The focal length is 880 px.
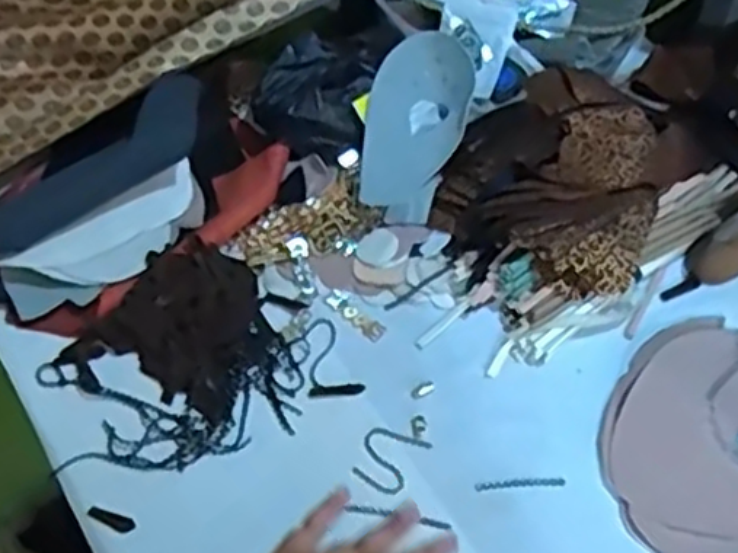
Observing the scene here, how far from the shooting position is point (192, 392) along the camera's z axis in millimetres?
686

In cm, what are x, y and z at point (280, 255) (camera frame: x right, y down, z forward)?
(-7.7, -1.8, 75.9)

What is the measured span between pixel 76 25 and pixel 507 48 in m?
0.397

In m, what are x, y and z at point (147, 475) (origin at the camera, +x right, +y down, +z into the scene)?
(-0.165, 0.148, 0.652)

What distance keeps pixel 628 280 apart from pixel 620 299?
0.097 ft

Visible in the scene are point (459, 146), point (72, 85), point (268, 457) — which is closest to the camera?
point (268, 457)

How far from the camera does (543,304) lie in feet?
2.347

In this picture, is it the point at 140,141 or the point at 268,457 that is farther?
the point at 140,141

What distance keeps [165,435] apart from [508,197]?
327mm

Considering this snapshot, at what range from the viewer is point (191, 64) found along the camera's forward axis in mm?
805

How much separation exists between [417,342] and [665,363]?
0.640 feet

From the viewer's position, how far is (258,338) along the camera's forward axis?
70.6cm

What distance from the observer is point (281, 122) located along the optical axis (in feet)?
2.533

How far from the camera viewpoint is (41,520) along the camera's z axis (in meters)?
1.420

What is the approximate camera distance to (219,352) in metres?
0.697

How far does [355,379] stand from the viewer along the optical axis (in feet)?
2.302

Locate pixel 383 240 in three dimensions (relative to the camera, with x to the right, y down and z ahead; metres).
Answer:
(0.012, -0.030, 0.754)

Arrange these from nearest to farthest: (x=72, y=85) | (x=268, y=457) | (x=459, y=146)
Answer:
(x=268, y=457), (x=459, y=146), (x=72, y=85)

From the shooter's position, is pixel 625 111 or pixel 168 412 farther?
pixel 625 111

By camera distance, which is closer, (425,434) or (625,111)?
(425,434)

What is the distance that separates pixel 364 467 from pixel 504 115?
0.324 metres

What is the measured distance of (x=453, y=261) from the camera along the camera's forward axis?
2.444 feet

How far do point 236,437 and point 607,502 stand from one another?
11.01 inches
